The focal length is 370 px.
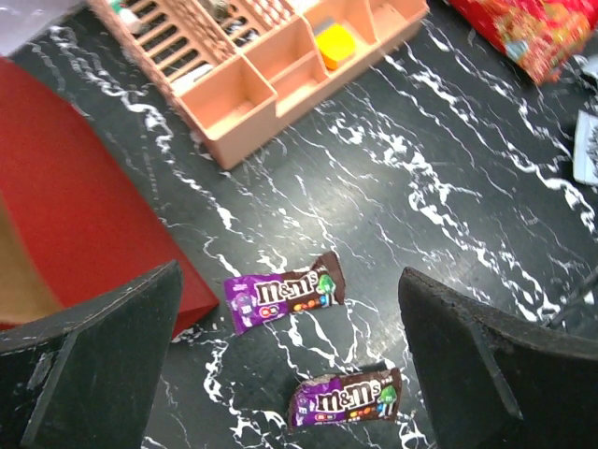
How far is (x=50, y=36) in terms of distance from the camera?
1.588 ft

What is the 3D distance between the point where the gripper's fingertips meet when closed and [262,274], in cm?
28.3

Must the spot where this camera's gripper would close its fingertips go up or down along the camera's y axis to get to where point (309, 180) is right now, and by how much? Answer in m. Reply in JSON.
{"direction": "up", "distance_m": 0.076}

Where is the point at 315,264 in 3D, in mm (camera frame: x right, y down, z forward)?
(26, 42, 416)

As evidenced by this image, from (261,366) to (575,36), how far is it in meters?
0.565

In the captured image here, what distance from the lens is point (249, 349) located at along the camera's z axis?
1.349 ft

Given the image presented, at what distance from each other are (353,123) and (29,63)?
1.417 feet

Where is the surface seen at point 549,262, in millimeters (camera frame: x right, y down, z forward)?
(311, 43, 437)

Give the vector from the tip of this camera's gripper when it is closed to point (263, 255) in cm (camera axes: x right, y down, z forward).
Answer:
(-3.1, 1.5, 28.3)

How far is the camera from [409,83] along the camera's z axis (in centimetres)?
48.1

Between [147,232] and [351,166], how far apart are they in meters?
0.250

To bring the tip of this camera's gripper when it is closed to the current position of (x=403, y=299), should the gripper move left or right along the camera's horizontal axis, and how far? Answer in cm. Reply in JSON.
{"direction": "right", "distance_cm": 4.5}

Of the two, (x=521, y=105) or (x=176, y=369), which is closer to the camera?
(x=176, y=369)

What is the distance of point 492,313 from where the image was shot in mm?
94

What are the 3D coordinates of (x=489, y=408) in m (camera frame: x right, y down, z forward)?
(0.043, 0.040, 0.079)

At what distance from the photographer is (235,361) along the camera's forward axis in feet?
1.339

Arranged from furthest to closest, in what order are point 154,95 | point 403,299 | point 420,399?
point 154,95 → point 420,399 → point 403,299

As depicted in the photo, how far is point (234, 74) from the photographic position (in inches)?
15.96

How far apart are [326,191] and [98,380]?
381mm

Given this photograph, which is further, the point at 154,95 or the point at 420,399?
the point at 154,95

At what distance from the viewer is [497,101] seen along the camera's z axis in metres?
0.478

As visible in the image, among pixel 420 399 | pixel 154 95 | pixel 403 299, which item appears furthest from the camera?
pixel 154 95

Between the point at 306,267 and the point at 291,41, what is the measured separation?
0.264m

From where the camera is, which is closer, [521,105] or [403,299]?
[403,299]

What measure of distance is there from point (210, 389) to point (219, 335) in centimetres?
5.8

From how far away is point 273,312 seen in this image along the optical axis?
15.53 inches

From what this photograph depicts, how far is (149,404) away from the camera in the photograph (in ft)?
0.392
